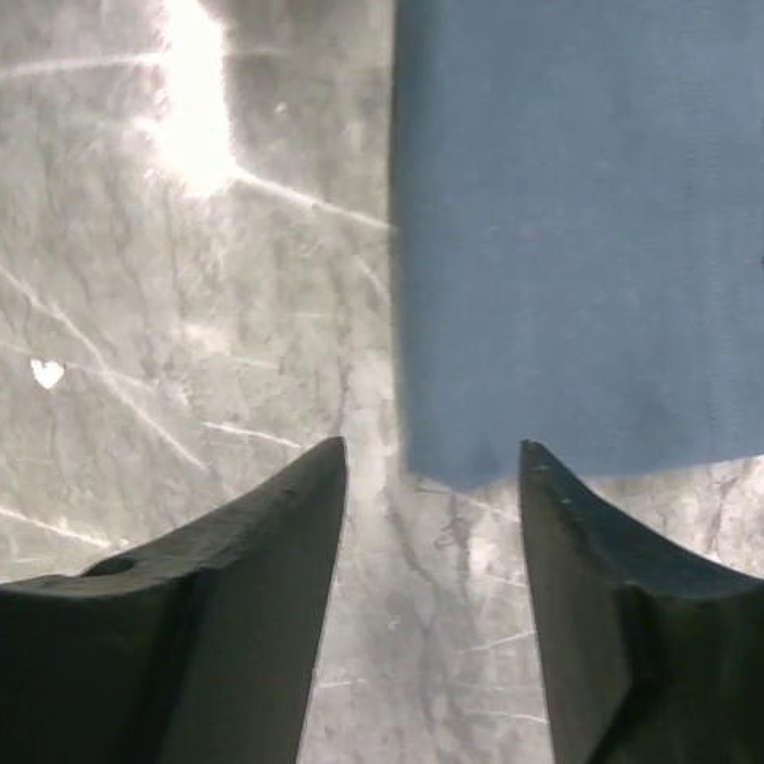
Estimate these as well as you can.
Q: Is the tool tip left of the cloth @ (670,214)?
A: yep
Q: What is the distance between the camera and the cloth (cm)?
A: 20.3 centimetres
